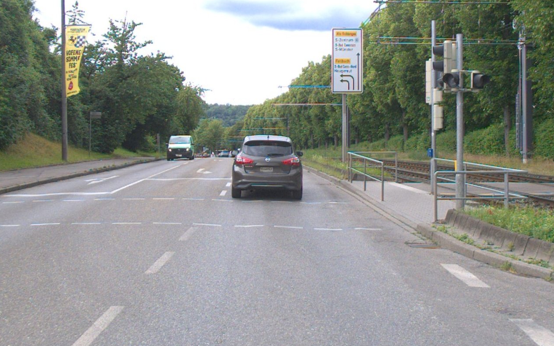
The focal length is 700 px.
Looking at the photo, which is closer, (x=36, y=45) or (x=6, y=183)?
(x=6, y=183)

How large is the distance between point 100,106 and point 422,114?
80.9ft

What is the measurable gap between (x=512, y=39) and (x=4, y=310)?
117 ft

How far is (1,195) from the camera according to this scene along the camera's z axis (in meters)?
18.9

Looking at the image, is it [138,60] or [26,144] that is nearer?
[26,144]

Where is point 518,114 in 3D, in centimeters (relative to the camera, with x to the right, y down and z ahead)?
(1218, -281, 3528)

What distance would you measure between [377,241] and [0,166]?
20097mm

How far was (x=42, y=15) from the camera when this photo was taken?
131ft

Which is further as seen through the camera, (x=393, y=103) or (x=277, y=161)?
(x=393, y=103)

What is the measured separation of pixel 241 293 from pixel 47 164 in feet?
89.4

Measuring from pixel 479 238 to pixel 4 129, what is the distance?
1016 inches

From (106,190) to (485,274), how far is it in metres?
13.6

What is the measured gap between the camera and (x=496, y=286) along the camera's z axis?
25.5 feet

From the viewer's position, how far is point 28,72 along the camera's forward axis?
36184 mm

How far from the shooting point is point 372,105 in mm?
68727

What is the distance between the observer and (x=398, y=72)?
54.5 m

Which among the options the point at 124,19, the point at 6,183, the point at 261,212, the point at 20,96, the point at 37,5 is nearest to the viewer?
the point at 261,212

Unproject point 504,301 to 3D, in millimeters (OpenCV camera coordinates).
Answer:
(2251, 1209, 6986)

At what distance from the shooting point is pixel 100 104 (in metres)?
50.3

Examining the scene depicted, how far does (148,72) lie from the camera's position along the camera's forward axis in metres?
51.2

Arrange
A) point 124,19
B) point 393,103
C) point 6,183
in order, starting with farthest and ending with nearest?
point 393,103 → point 124,19 → point 6,183

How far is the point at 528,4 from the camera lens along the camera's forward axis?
2951 cm

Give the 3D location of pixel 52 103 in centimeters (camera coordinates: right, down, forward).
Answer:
(-1384, -409, 4352)
